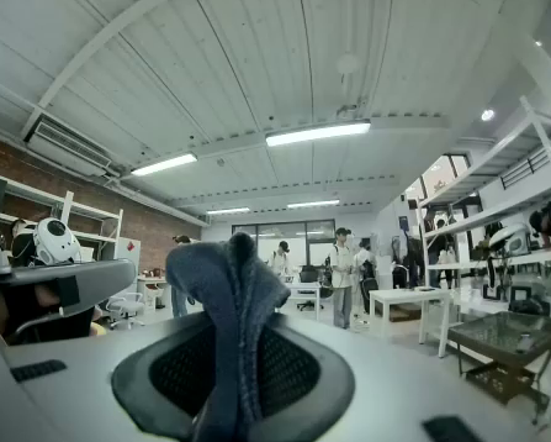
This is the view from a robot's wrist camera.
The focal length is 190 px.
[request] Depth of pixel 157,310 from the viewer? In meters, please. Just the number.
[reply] 3.40
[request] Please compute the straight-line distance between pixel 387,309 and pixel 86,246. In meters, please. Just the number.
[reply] 4.66
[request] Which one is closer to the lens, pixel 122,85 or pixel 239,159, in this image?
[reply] pixel 122,85
